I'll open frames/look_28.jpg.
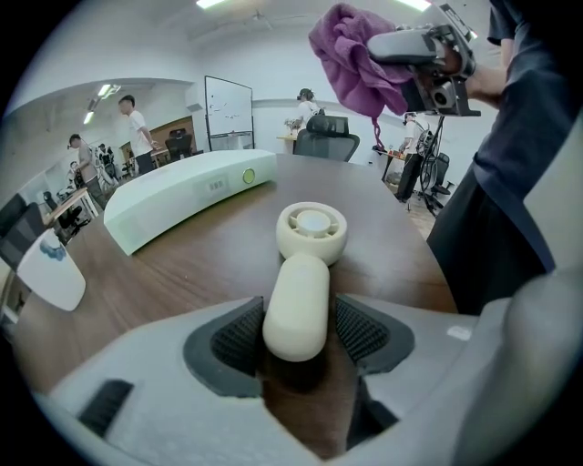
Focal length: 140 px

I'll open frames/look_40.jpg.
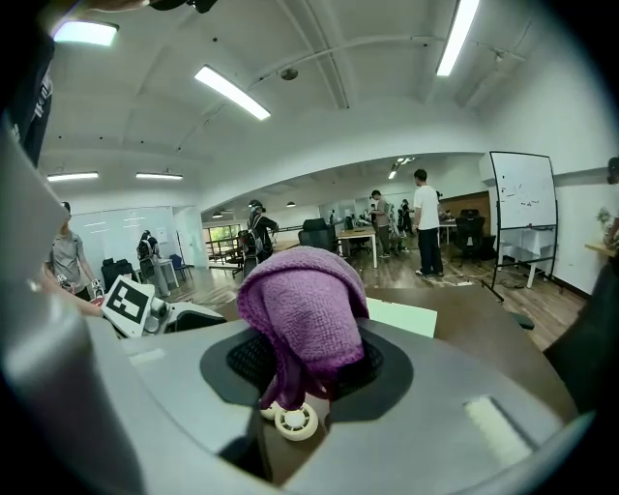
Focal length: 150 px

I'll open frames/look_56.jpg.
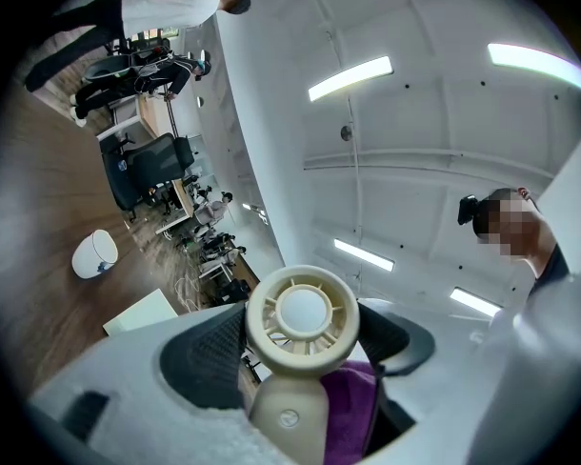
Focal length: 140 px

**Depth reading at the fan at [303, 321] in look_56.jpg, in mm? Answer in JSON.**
{"result_mm": 67}

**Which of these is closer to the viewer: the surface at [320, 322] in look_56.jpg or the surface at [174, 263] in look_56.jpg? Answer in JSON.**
{"result": "surface at [320, 322] in look_56.jpg"}

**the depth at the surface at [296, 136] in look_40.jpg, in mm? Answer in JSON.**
{"result_mm": 2954}

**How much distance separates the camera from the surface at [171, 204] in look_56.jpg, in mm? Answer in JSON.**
{"result_mm": 3259}

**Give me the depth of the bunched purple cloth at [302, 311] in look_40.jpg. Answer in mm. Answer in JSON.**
{"result_mm": 68}

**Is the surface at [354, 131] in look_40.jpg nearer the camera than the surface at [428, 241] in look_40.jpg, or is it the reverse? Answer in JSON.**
{"result": "surface at [428, 241] in look_40.jpg"}

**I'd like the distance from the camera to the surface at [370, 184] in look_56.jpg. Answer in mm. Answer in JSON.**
{"result_mm": 2391}

